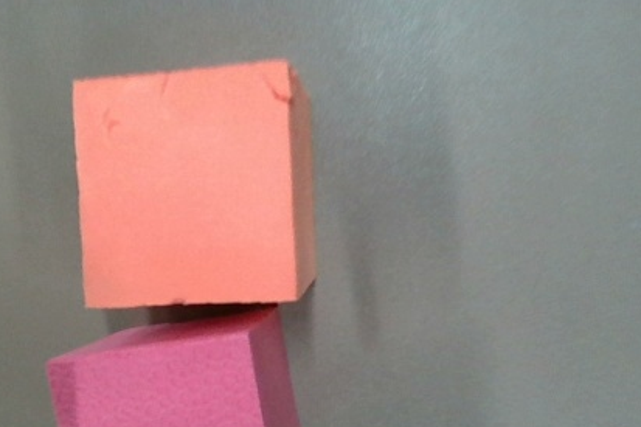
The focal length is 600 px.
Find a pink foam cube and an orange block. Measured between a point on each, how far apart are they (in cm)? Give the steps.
Pink foam cube: pixel (177, 412), depth ≈ 16.6 cm
Orange block: pixel (191, 157), depth ≈ 15.8 cm
Offset across the image ≈ 6.9 cm
Depth offset = 16.6 − 15.8 = 0.8 cm
Straight-line distance = √(offset across the image² + depth offset²) = √(6.9² + 0.8²) = 6.9 cm
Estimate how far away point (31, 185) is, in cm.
22.8
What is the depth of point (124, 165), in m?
0.161
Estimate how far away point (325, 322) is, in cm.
21.6
